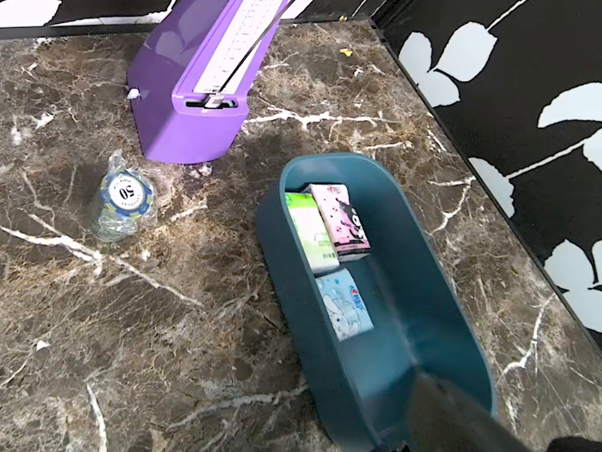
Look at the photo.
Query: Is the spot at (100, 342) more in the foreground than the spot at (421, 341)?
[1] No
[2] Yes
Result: 2
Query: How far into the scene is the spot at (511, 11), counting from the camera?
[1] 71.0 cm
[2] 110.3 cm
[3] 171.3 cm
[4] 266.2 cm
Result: 1
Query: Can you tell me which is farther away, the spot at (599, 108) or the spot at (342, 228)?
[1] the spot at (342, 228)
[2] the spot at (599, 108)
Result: 2
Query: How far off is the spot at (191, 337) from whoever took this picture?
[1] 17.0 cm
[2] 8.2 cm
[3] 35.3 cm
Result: 3
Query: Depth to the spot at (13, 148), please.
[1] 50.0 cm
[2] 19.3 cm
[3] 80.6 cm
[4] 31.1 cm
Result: 4
